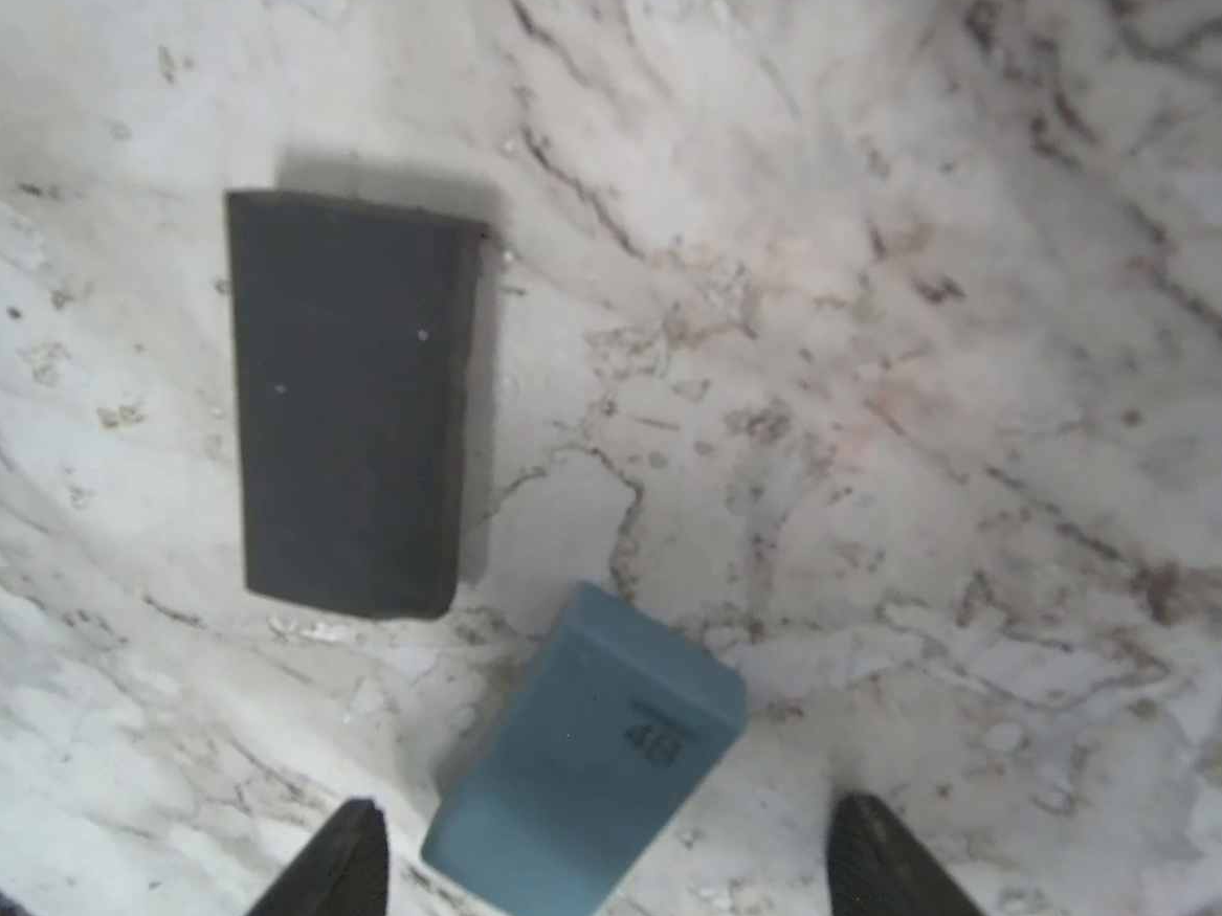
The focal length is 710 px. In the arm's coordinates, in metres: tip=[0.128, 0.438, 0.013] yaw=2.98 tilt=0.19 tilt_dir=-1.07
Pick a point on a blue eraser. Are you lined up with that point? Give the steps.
Blue eraser: pixel (622, 721)
Going straight down, the gripper lands at: (594, 845)
Error right in the picture ≈ 0.004 m
Error up in the picture ≈ 0.022 m
Picture right, in the arm's axes = (cos(yaw), sin(yaw)) = (cos(2.98), sin(2.98)) = (-0.987, 0.161)
Picture up, in the arm's axes = (-sin(yaw), cos(yaw)) = (-0.161, -0.987)
Move = error right * picture right + error up * picture up = 0.004 * (-0.987, 0.161) + 0.022 * (-0.161, -0.987) = (-0.007, -0.021) m
New position = tip + move = (0.128, 0.438) + (-0.007, -0.021) = (0.121, 0.417) m
Length of the move = sqrt((-0.007)^2 + (-0.021)^2) = 0.022 m
Lined up (within 0.02 m)? 0.022 >= 0.02, so no
